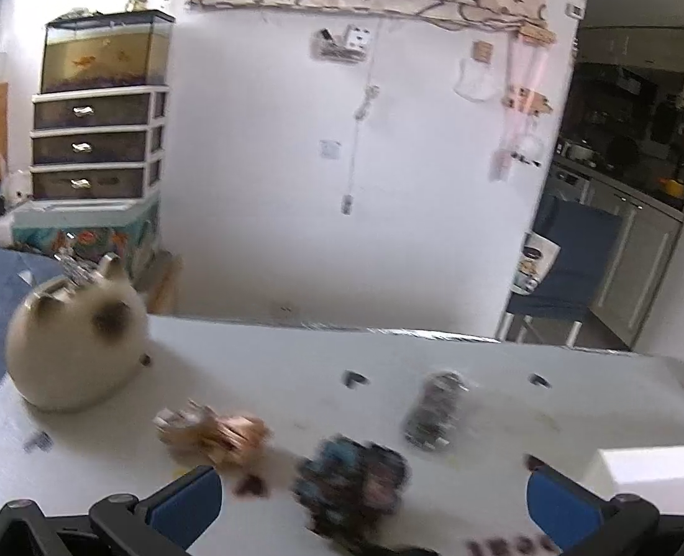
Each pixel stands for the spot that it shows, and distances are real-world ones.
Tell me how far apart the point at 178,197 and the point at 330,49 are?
0.603m

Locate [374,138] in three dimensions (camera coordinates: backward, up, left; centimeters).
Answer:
(-129.8, 40.6, -8.7)

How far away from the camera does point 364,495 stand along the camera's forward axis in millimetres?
330

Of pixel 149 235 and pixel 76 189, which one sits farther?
pixel 149 235

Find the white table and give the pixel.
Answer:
(264,369)

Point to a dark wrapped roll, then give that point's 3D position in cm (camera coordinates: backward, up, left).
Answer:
(435,409), at (-47.2, -13.9, -9.9)

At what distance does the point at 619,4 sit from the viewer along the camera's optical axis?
6.596 ft

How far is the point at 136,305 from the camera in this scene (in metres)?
0.479

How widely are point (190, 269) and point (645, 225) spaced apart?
224.8 centimetres

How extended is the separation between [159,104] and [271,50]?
0.327 meters

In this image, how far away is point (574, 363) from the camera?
0.638 meters

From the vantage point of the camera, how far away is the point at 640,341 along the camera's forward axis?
2.081 meters

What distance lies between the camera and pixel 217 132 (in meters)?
1.251

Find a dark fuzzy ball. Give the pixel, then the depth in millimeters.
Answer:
(354, 484), 326 millimeters

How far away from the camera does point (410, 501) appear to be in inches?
14.57

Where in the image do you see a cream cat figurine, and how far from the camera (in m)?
(74,344), 0.395 m

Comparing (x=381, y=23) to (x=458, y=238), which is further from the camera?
(x=458, y=238)

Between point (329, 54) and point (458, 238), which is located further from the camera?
point (458, 238)

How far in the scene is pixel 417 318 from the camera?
155.5cm

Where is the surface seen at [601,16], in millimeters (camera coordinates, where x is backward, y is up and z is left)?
(-2362, 1827, -1619)

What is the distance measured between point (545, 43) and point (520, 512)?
129.2 centimetres
